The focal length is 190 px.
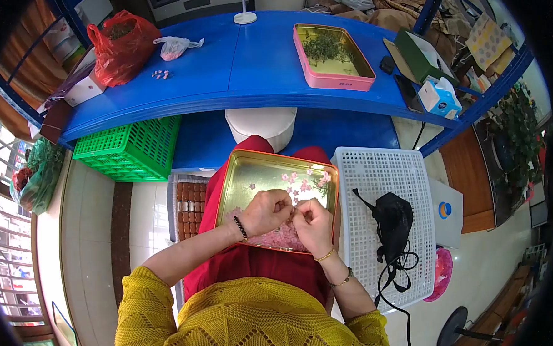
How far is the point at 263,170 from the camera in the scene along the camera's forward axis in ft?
1.497

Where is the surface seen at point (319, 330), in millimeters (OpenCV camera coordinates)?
(57, 197, 176)

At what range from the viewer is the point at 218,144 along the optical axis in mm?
981

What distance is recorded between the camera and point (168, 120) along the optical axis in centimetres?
92.8

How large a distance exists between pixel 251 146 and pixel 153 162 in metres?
0.598

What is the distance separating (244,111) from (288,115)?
0.188 m

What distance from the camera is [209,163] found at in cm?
97.2

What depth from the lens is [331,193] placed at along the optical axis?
1.469ft

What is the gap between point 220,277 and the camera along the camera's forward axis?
312 millimetres

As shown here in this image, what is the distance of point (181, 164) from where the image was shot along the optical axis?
990mm

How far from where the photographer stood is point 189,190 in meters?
0.518

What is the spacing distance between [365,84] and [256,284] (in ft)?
1.847

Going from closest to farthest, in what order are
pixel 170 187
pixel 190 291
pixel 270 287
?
1. pixel 270 287
2. pixel 190 291
3. pixel 170 187

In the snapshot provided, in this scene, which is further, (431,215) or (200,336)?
(431,215)

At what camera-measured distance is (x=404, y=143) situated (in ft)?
3.830

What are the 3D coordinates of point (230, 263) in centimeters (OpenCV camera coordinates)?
(-8.8, 17.6, 33.8)

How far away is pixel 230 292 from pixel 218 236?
9.6cm

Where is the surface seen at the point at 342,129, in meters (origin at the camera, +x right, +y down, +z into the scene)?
(0.377, -0.251, 1.034)

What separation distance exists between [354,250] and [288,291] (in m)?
0.392

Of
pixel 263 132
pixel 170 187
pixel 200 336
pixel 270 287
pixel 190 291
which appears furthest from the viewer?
pixel 263 132

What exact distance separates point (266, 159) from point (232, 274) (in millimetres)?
270

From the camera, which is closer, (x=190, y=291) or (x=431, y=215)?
(x=190, y=291)

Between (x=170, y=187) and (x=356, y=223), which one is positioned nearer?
(x=170, y=187)
